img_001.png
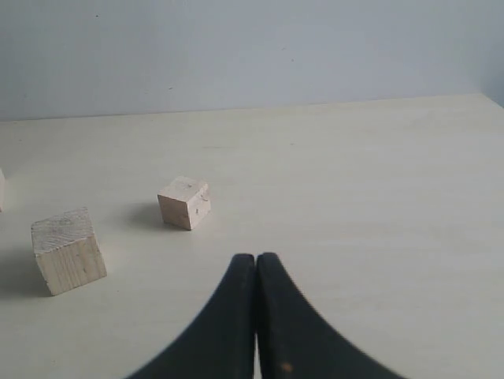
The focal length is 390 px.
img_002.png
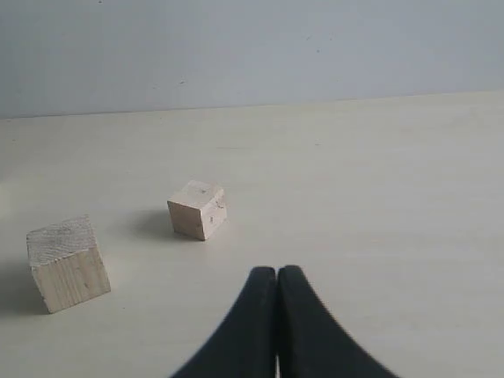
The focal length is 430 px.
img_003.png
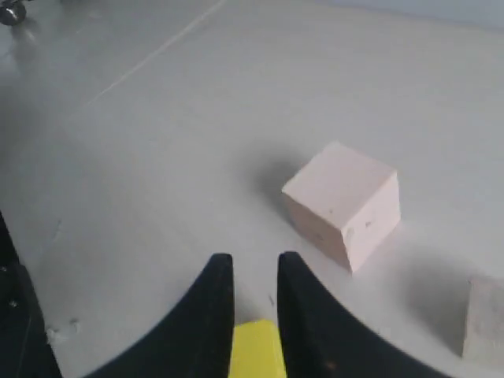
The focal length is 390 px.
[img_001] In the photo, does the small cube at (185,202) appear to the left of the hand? Yes.
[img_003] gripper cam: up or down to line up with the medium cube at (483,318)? down
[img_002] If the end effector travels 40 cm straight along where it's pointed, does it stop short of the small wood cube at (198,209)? No.
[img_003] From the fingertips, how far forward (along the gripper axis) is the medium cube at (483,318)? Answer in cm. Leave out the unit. 13.7
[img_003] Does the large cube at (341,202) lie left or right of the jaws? right
